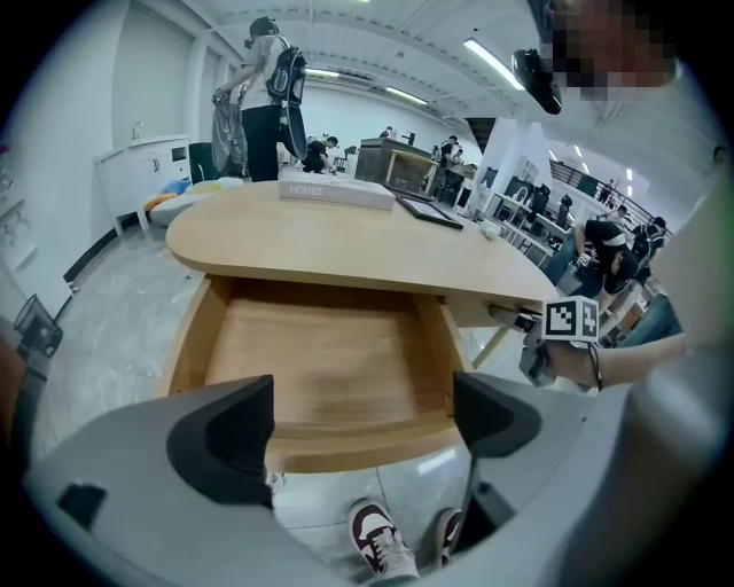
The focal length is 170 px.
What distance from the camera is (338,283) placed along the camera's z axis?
0.186 meters

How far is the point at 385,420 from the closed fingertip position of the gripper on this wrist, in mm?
130

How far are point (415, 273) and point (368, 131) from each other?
590.1cm

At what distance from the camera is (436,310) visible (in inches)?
9.95

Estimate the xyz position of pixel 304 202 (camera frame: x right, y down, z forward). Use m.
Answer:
(-0.133, -0.196, 0.338)

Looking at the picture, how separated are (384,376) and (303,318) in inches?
5.78

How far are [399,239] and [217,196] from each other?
1.434 feet

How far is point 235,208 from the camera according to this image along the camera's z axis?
0.868ft

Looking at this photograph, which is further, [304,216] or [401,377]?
[304,216]

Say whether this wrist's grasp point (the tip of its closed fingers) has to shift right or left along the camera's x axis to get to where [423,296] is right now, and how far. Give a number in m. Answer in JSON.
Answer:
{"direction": "right", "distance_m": 0.091}

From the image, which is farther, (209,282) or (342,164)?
(342,164)

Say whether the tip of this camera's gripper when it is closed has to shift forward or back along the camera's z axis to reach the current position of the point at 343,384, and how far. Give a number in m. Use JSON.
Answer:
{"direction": "forward", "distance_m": 0.096}

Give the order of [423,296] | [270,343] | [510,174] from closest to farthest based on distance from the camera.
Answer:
[270,343] < [423,296] < [510,174]

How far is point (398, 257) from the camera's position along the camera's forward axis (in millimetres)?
238

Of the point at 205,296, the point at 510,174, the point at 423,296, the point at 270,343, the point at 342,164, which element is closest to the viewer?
the point at 205,296

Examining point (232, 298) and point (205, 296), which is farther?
point (232, 298)

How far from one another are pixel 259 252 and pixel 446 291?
0.234 meters

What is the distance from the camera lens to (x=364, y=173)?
1.601m

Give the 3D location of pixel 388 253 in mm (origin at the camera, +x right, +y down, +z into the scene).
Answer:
(31, -55, 239)

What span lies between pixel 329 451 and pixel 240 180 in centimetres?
212.3

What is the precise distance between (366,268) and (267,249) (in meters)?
0.120

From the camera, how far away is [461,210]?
11.101 ft

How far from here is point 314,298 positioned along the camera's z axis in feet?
0.933

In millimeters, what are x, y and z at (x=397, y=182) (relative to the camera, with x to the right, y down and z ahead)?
(235, -842, 1182)

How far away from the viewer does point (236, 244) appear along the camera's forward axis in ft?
0.591

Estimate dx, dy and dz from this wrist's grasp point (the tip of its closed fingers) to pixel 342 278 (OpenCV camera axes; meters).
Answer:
(-0.034, -0.069, 0.072)

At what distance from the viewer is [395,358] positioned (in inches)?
9.68
